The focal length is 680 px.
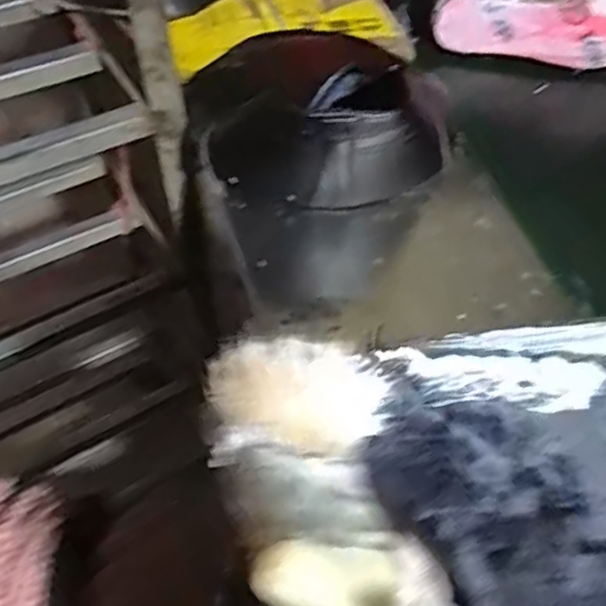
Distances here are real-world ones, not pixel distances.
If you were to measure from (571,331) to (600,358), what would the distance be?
1.6cm

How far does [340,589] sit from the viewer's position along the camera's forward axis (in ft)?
0.437

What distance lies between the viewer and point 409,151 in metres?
0.487

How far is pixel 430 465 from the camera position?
227 mm

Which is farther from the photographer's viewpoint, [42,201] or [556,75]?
[42,201]

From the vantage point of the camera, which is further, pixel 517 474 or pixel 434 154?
pixel 434 154

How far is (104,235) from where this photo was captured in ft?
2.541

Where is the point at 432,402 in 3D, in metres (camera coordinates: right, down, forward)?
(0.037, 0.029, 0.193)

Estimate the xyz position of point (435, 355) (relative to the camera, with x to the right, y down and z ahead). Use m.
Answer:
(0.036, 0.014, 0.184)

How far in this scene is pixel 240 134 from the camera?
1.620 feet

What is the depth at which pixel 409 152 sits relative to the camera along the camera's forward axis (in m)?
0.489

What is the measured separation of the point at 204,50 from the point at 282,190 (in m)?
0.207

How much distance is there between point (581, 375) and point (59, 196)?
76.8 centimetres

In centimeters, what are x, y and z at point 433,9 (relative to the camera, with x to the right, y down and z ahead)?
(13.4, -30.0, 69.6)

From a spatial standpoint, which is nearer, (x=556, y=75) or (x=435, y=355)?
(x=435, y=355)

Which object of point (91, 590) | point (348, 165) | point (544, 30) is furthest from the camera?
point (544, 30)

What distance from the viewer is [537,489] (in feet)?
0.663

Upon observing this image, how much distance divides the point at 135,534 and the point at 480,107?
24.60 inches

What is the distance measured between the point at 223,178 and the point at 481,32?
13.47 inches

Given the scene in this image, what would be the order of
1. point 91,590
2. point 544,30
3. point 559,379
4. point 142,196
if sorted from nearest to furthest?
point 559,379 → point 91,590 → point 544,30 → point 142,196

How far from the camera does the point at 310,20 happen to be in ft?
2.256

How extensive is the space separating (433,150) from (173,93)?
0.214 m

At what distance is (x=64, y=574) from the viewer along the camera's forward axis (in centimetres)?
28.6
